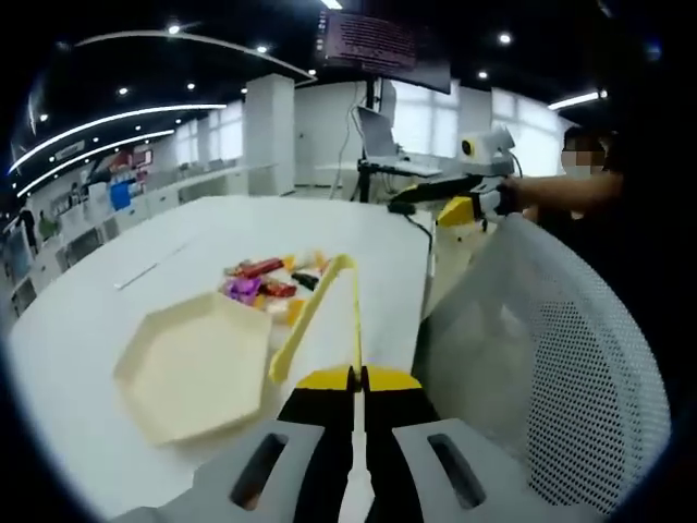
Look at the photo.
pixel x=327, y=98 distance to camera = 3.87 m
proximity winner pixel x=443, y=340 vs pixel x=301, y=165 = pixel x=443, y=340
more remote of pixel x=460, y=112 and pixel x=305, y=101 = pixel x=305, y=101
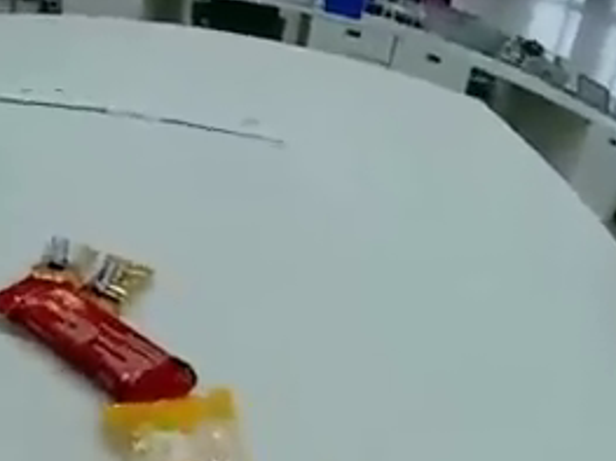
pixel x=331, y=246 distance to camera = 0.32 m
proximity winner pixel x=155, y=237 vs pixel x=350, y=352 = pixel x=350, y=352
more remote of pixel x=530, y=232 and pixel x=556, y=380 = pixel x=530, y=232
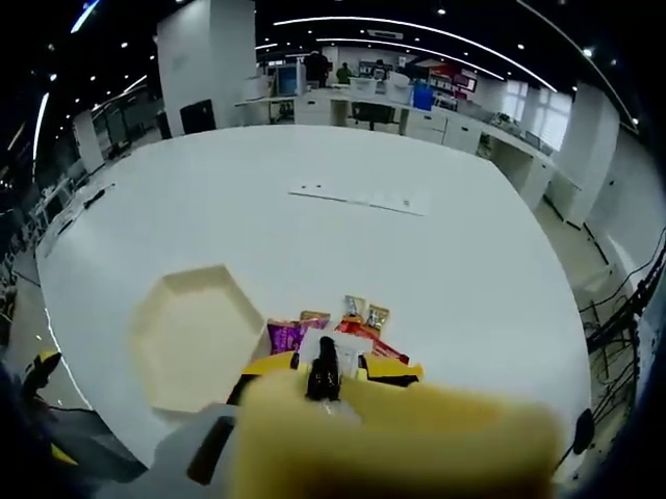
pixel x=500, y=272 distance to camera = 0.32 m
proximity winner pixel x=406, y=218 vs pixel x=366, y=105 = pixel x=406, y=218
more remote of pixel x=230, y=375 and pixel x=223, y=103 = pixel x=223, y=103
